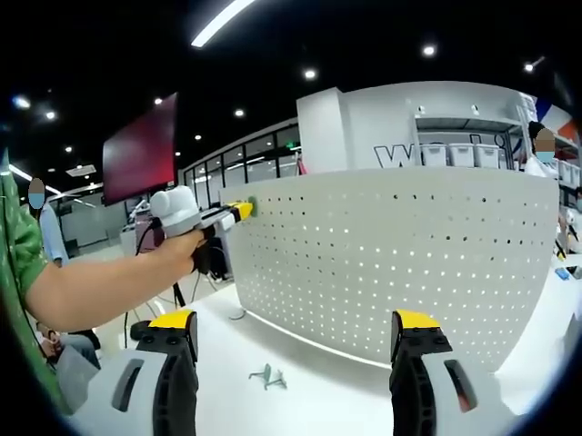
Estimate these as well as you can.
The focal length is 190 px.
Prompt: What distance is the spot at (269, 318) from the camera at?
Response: 18.2 in

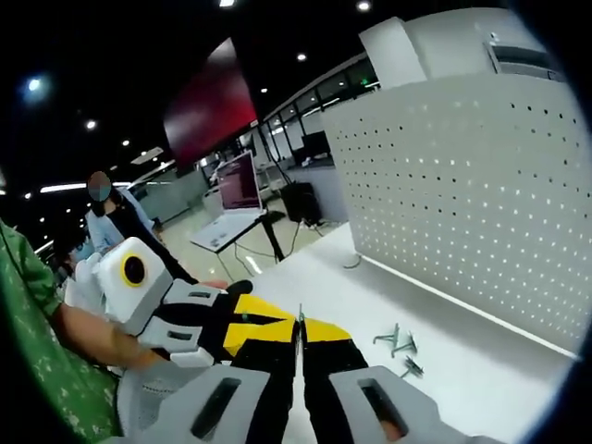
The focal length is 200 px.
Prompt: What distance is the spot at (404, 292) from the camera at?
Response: 13.6 in

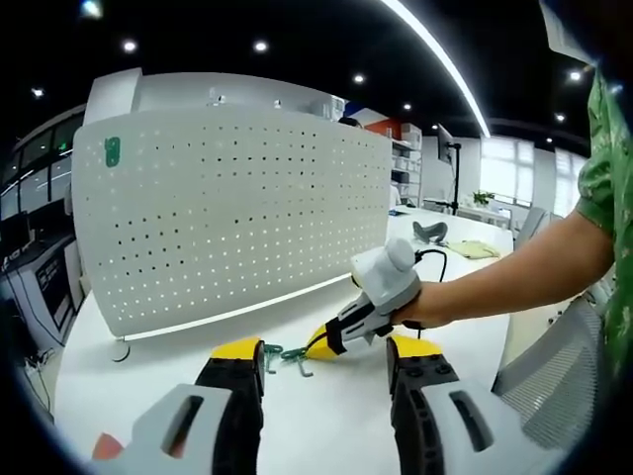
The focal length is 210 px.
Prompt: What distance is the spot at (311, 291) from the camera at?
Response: 18.2 in

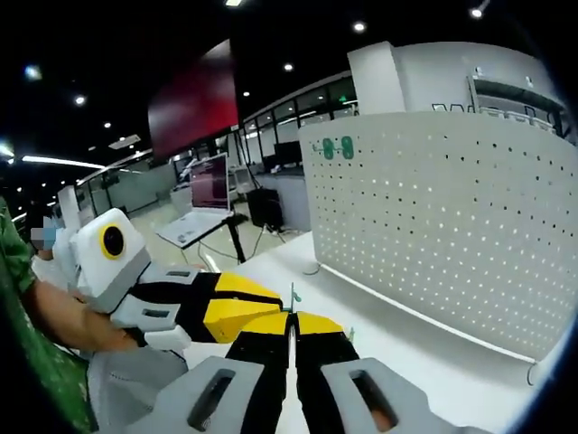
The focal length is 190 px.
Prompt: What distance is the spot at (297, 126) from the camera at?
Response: 165.1 in

